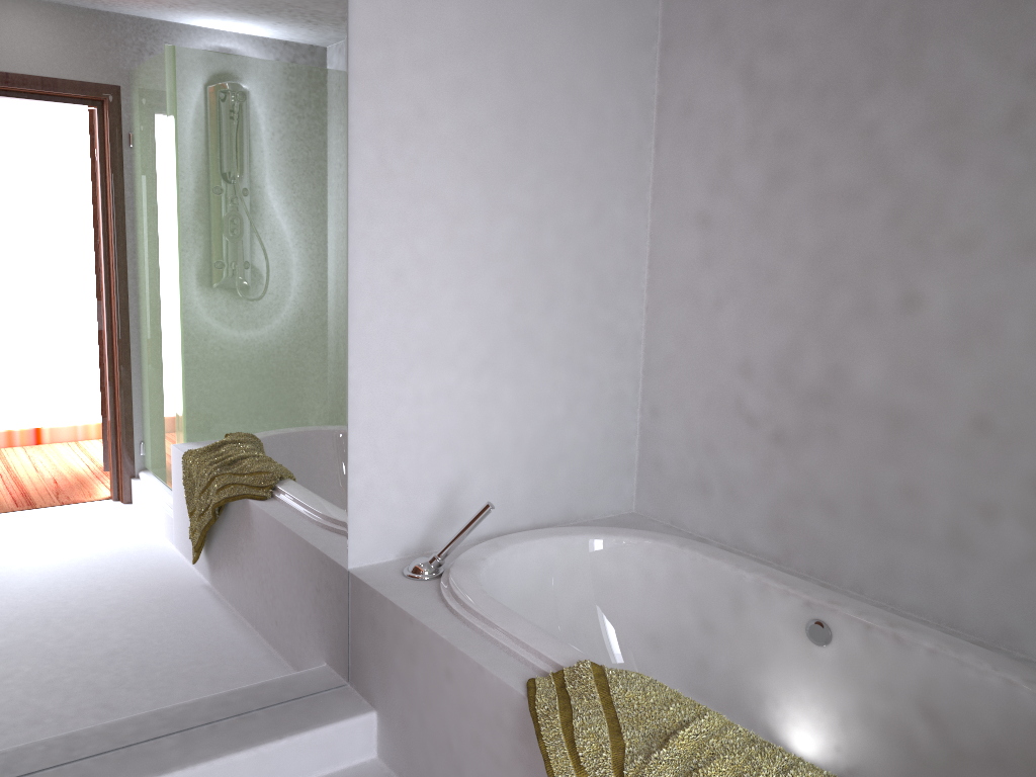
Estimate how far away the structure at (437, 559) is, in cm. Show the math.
Edges: (406, 577), (494, 507)
Actual size ≈ 29.8 cm
Size in the image = √((494 - 406)² + (577 - 507)²) = 112 px
Focal length ≈ 900 px
Distance from the camera = focal length × actual size / size in the image = 900 × 29.8 / 112 = 239.5 cm
